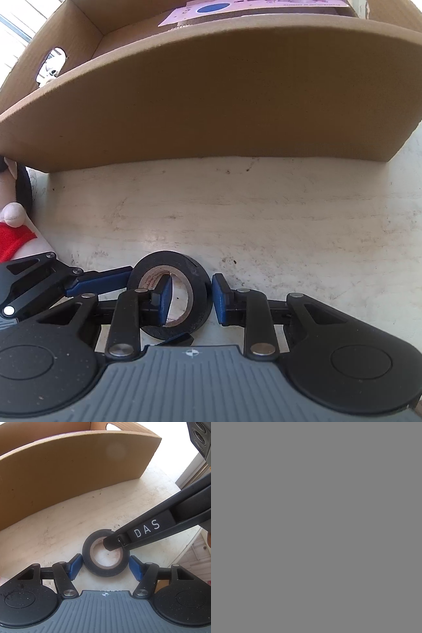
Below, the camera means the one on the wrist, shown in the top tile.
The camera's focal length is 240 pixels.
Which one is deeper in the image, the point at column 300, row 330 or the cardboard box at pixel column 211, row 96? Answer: The cardboard box at pixel column 211, row 96 is further.
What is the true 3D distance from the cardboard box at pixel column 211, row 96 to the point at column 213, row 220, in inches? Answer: Just about 3.4 in.
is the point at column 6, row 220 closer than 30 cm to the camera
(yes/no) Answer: Yes.
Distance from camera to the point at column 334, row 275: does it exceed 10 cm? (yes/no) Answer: Yes.
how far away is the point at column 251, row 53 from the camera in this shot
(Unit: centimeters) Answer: I'd say 7.9 cm.
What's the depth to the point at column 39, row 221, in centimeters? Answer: It's roughly 23.4 cm from the lens.
